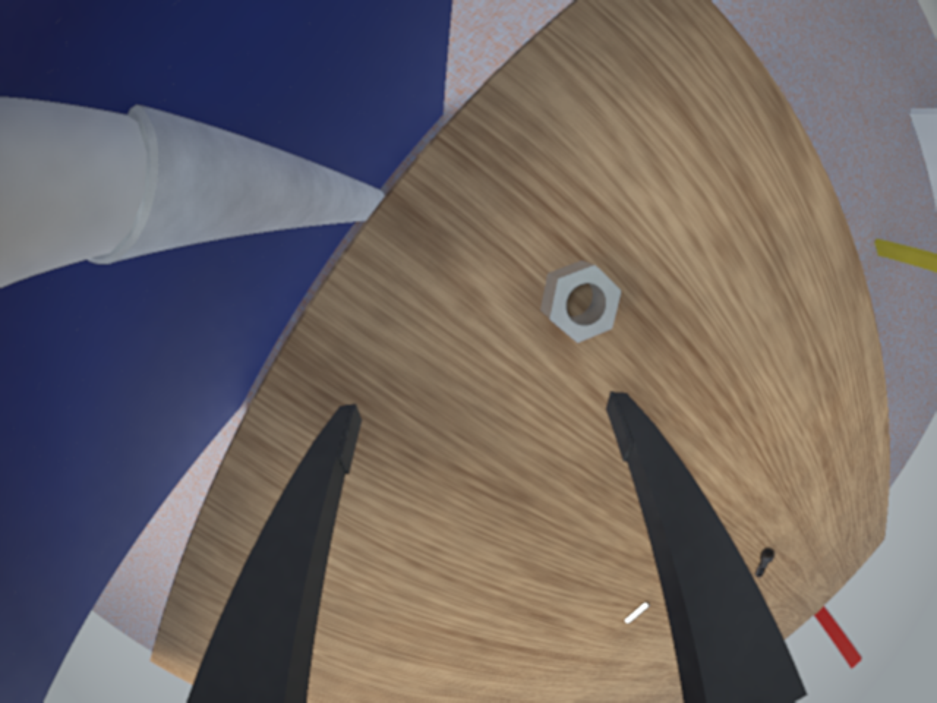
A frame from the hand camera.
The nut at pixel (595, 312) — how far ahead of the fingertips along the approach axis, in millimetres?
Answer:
Roughly 60 millimetres.
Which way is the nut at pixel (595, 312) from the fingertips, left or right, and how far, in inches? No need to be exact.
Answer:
2 inches right or so.
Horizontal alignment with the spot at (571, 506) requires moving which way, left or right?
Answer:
Right, judging by the image.
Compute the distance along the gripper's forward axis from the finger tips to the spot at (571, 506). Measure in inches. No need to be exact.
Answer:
Roughly 1 inch.
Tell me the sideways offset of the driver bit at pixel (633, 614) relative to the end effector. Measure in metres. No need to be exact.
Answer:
0.16 metres right, roughly.
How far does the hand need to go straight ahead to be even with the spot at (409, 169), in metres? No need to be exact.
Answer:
Roughly 0.08 metres.
